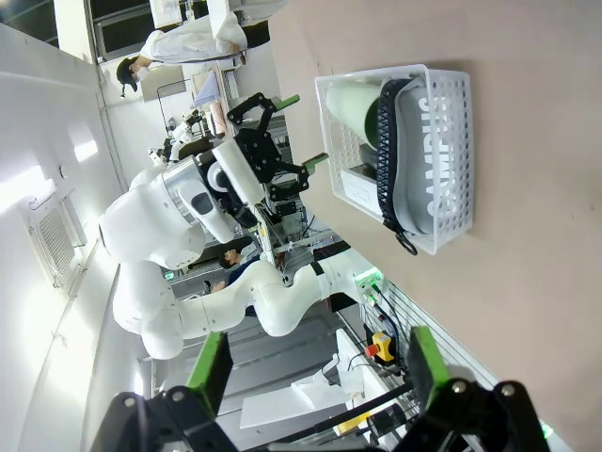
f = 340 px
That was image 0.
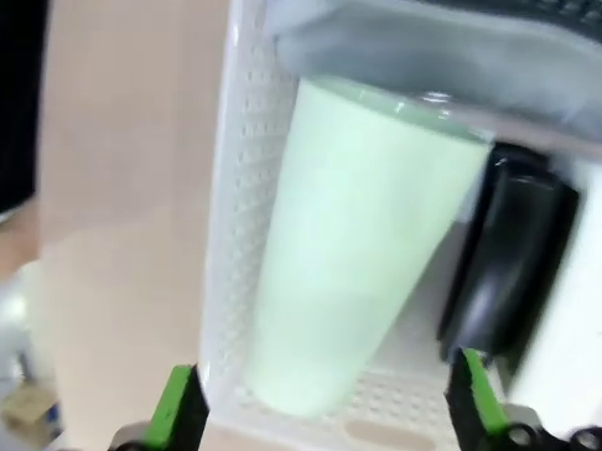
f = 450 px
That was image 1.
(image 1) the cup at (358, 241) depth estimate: 17.6 centimetres
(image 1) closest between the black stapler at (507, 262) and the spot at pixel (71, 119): the black stapler at (507, 262)
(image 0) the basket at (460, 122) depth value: 34.1 centimetres
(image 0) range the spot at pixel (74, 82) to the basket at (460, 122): 473.1 centimetres
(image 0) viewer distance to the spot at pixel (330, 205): 87.0 centimetres
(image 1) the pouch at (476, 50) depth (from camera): 14.8 centimetres
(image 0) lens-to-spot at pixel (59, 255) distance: 241.2 centimetres
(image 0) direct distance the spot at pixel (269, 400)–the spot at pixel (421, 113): 121.3 centimetres
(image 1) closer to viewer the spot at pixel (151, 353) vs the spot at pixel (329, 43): the spot at pixel (329, 43)
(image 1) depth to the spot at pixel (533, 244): 18.4 centimetres
